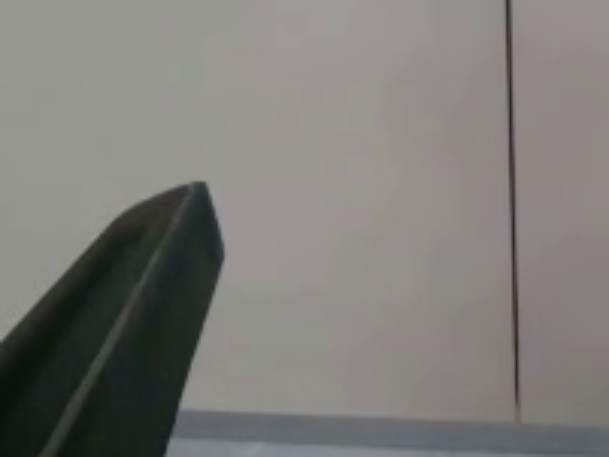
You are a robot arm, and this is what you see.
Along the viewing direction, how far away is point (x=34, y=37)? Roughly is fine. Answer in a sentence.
Along the camera's viewing axis, point (x=34, y=37) is 57cm out.
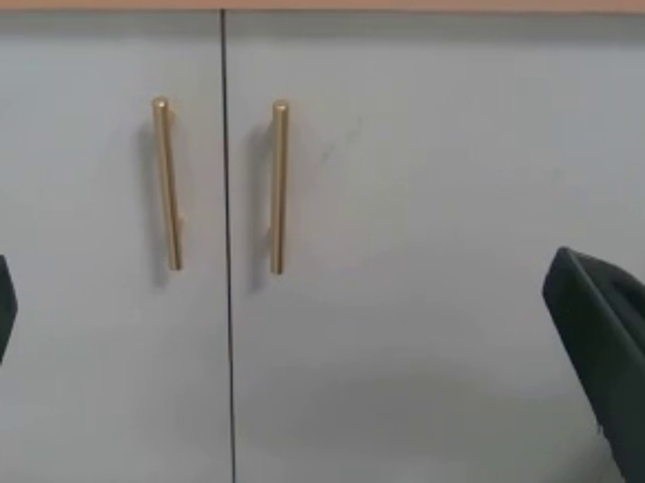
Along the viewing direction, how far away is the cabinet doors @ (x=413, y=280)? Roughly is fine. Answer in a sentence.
Along the camera's viewing axis, the cabinet doors @ (x=413, y=280) is 61cm out.
